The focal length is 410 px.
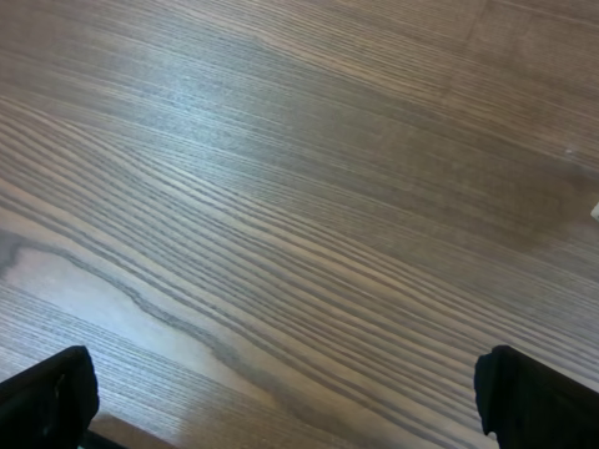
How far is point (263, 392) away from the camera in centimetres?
32.4

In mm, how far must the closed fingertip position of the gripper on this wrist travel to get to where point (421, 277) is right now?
244

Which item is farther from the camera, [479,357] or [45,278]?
[45,278]

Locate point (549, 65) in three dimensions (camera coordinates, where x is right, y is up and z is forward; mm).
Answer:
(197, 126, 320)

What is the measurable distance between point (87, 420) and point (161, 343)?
0.837ft

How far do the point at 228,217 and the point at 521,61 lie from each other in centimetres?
26.5

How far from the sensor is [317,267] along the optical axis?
326 mm

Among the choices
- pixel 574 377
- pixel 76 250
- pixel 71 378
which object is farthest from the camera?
pixel 76 250

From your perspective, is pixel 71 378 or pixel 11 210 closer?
pixel 71 378

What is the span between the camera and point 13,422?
0.222ft

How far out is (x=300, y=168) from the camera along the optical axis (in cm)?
33.2

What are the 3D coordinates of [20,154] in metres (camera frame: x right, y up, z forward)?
(-0.249, 0.063, 0.355)

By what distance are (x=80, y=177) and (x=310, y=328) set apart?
0.236m

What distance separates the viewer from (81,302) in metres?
0.342

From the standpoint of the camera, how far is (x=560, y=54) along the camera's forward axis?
1.048 ft

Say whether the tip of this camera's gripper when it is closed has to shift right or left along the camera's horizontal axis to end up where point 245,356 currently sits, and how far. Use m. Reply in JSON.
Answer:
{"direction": "left", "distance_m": 0.042}

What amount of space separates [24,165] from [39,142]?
2.4 cm

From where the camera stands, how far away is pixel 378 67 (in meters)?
0.331

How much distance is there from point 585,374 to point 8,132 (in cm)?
51.8

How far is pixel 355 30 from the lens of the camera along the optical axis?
1.098ft

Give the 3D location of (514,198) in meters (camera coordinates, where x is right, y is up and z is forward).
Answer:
(0.168, 0.020, 0.316)

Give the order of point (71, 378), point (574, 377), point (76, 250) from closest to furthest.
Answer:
point (71, 378) < point (574, 377) < point (76, 250)

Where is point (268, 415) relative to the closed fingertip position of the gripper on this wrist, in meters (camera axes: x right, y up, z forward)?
(-0.022, -0.119, 0.228)

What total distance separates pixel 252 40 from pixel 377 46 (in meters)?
0.105

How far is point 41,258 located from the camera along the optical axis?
347 millimetres

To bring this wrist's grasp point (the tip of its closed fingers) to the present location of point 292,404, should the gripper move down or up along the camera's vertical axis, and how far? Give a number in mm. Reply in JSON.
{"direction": "down", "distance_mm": 110}

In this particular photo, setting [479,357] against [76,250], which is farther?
[76,250]
